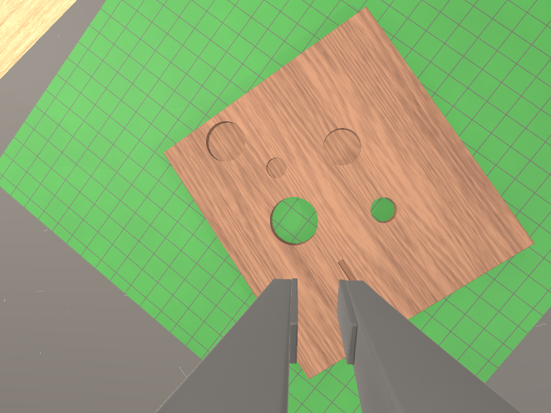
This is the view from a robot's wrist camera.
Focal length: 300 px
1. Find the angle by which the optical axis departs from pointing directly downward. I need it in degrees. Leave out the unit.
11
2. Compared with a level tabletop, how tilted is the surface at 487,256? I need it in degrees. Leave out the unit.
0
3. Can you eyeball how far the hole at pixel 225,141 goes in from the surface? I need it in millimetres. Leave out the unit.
5
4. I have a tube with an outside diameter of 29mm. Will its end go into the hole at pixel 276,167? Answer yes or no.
no
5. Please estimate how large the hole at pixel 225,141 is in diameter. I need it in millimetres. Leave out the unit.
28
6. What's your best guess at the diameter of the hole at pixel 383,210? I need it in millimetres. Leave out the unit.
17
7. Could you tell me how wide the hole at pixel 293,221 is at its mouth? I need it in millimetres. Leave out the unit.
33
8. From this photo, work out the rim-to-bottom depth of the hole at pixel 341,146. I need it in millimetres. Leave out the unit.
5
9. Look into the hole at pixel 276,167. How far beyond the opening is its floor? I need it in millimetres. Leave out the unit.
3
